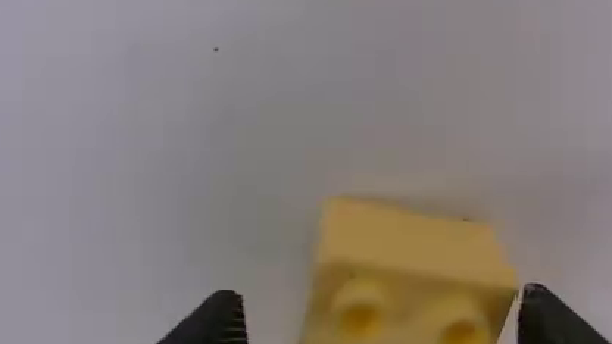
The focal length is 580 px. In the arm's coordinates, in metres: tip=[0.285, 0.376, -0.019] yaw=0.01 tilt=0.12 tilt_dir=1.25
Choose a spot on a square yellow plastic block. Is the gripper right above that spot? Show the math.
Square yellow plastic block: pixel (412, 296)
Going straight down, the gripper lands at: (381, 319)
Offset right in the image ≈ 0.004 m
Offset up in the image ≈ 0.010 m
Image right, in the arm's axes = (cos(yaw), sin(yaw)) = (cos(0.01), sin(0.01)) = (1.000, 0.010)
Image up, in the arm's axes = (-sin(yaw), cos(yaw)) = (-0.010, 1.000)
Move = offset right × image right + offset up × image up = 0.004 × (1.000, 0.010) + 0.010 × (-0.010, 1.000) = (0.004, 0.010) m
New position = tip + move = (0.285, 0.376) + (0.004, 0.010) = (0.289, 0.386) m
Distance to move = √(0.004² + 0.010²) = 0.011 m
Lined up (within 0.02 m)? 0.011 < 0.02, so yes
